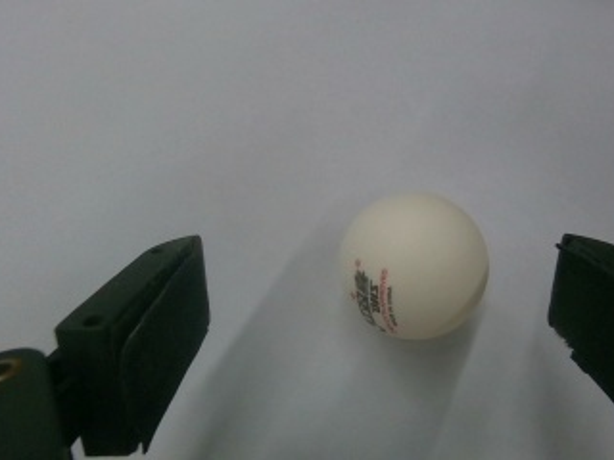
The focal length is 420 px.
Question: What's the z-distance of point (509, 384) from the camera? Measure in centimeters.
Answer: 11.4 cm

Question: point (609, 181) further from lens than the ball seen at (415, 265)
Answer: yes

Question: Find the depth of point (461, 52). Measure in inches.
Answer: 8.6 in

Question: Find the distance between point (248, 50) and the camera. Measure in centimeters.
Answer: 21.4 cm

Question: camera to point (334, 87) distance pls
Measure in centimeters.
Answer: 19.7 cm

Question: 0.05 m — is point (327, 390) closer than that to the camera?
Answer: no

